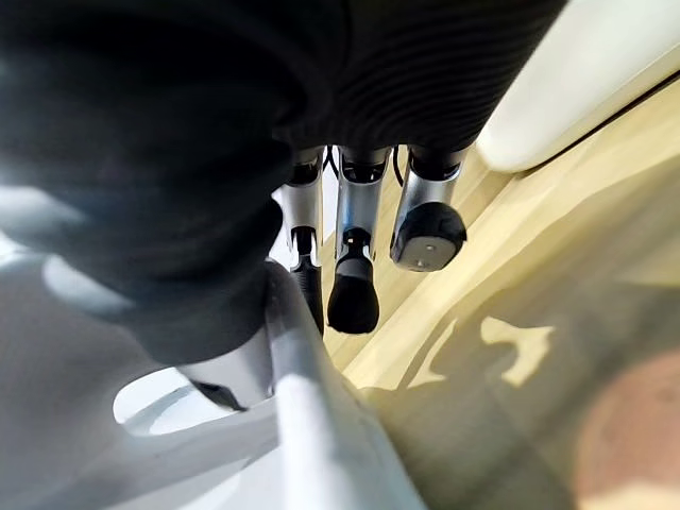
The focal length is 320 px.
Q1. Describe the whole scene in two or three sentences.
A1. A robotic hand with silver finger segments and black tips reaches down from a dark, ribbed upper part. A smooth white or grey object with an oval opening fills the lower left, and a rounded white shape is at the upper right. Bright light and shadows fall across a pale yellowish surface, with a blurry reddish-brown patch at the lower right.

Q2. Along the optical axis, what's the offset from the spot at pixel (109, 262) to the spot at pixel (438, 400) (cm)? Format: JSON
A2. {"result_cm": 4.1}

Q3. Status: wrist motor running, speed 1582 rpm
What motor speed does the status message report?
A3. 1582 rpm

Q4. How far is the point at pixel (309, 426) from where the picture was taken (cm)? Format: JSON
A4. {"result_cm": 5.7}

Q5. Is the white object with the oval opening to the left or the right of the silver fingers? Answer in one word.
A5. Left

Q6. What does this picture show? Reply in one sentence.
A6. It shows a close-up of a black and silver robotic hand with jointed fingers beside a pale, smooth object, above a sunlit light-coloured surface.

